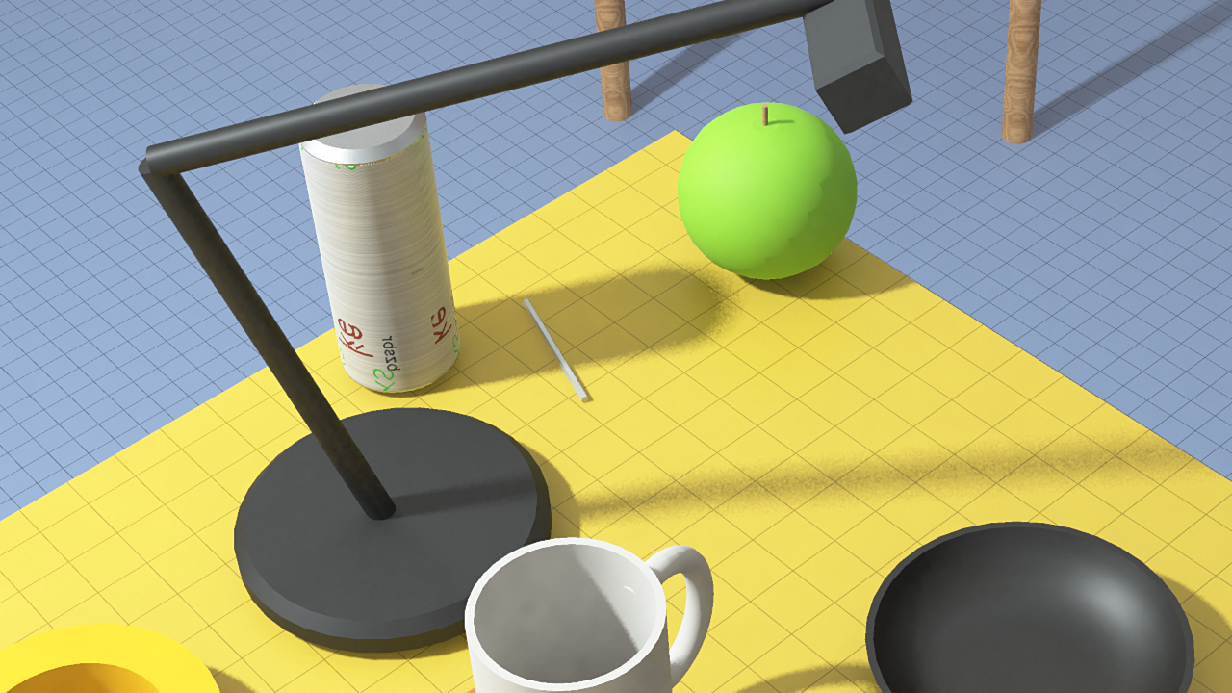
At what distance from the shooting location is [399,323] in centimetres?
96.7

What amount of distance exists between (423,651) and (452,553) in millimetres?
40

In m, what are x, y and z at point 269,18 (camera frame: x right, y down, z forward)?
(-0.359, -0.340, 2.355)

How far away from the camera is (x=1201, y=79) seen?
7.133 ft

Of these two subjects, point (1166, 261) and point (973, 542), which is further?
point (1166, 261)

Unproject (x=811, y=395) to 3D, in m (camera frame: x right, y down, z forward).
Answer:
(0.084, 0.021, 0.981)

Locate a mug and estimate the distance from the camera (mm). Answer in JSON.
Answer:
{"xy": [584, 619], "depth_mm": 816}

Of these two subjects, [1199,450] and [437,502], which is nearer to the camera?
[437,502]

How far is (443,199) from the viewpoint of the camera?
83.14 inches

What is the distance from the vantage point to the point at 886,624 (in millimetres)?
860

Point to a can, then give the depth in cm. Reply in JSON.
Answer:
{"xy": [383, 250], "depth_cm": 93.9}

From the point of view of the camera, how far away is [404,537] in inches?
35.78

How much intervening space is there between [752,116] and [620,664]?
0.947ft

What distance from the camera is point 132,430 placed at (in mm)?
1907

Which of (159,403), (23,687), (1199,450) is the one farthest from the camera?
(159,403)

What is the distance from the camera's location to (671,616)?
2.929ft

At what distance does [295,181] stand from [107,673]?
131.6cm

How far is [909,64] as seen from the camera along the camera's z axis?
2222 millimetres

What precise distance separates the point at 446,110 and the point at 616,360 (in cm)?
124.5
